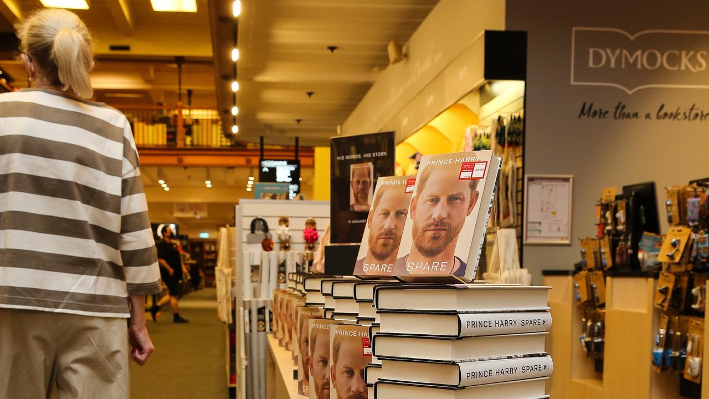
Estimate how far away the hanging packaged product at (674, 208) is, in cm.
358.6
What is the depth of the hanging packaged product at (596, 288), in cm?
426.2
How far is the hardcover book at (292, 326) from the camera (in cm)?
275.0
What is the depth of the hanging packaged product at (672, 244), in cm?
342.2
